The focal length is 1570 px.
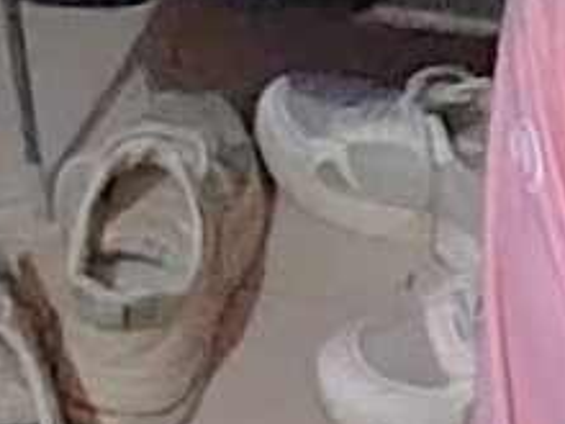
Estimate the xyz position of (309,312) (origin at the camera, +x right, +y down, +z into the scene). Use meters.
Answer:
(0.016, 0.061, 0.961)

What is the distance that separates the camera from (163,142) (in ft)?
2.993

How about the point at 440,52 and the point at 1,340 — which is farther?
the point at 440,52

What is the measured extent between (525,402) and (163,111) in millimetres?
529

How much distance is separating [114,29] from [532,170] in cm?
56.9

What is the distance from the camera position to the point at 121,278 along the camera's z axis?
92.0 cm

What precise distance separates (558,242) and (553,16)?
6.7 centimetres

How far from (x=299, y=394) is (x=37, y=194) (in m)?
0.211

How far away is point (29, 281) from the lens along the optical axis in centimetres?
96.1

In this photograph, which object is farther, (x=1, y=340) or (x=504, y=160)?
(x=1, y=340)

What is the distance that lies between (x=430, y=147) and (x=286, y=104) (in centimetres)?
9.5

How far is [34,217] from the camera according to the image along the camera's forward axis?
1003 mm

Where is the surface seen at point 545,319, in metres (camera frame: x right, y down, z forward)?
(0.079, 0.032, 0.473)

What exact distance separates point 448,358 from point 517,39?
1.324ft

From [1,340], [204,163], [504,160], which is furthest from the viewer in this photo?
[204,163]

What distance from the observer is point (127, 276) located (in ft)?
3.014

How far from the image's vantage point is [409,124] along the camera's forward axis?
3.047ft

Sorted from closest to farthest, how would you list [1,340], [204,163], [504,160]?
[504,160]
[1,340]
[204,163]

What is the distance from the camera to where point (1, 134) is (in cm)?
106.4

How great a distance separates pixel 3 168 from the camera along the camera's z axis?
1.046 meters

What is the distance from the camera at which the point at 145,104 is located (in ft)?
3.260

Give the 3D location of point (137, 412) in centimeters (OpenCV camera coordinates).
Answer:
(-8.0, 11.1, 86.2)
